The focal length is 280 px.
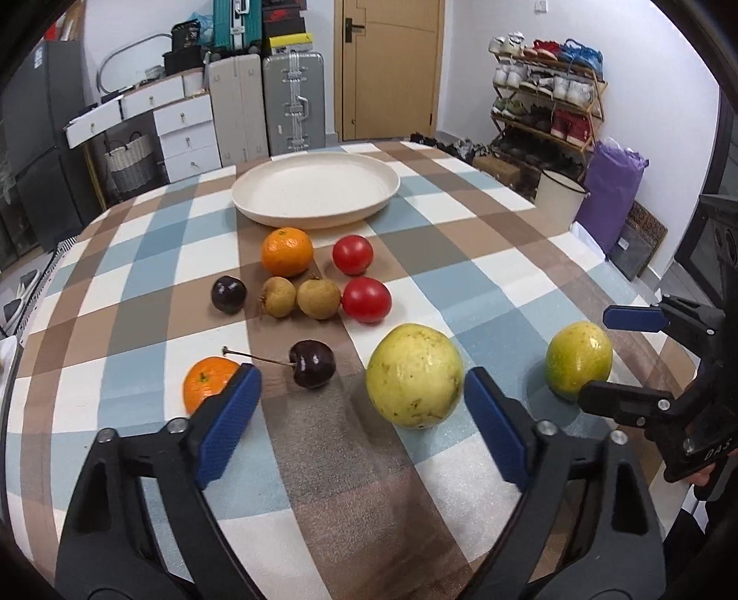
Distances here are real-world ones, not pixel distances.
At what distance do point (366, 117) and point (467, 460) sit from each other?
239.0 centimetres

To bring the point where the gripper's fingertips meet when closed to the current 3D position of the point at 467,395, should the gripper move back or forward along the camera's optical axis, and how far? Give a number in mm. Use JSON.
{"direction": "back", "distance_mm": 25}

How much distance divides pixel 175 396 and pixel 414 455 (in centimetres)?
14.6

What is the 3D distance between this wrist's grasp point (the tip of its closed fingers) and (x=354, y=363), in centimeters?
3.8

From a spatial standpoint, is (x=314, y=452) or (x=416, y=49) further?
(x=416, y=49)

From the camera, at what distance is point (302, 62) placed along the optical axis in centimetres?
115.9

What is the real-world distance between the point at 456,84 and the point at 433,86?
21.9cm

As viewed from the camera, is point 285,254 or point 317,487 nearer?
point 317,487

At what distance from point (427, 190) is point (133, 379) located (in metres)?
0.374

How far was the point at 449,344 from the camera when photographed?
0.413ft

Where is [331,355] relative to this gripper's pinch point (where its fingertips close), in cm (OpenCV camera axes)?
(-1.6, 0.2, 2.1)

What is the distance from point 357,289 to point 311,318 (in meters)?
0.041

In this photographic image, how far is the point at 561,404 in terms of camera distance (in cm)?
13.8

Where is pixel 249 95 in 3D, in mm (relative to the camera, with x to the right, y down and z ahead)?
(-610, -1062, 1206)

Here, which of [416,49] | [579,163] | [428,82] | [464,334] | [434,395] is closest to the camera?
[434,395]

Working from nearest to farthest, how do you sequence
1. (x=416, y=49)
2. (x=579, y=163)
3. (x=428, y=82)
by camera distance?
1. (x=579, y=163)
2. (x=416, y=49)
3. (x=428, y=82)

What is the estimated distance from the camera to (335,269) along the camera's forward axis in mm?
231

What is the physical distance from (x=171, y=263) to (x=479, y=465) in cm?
30.0

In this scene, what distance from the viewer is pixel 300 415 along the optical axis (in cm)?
14.2

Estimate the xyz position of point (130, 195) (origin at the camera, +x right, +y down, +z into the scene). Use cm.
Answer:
(-142.1, -57.4, 124.6)

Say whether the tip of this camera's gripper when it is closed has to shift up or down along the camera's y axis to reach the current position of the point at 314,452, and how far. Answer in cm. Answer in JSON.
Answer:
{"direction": "down", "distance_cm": 4.9}

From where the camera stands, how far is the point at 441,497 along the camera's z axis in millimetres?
107

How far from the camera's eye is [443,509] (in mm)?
103

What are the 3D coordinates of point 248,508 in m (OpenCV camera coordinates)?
(-0.055, 0.108, 0.100)

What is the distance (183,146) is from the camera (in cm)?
123.9

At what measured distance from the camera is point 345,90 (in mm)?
1784

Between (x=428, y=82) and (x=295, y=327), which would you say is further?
(x=428, y=82)
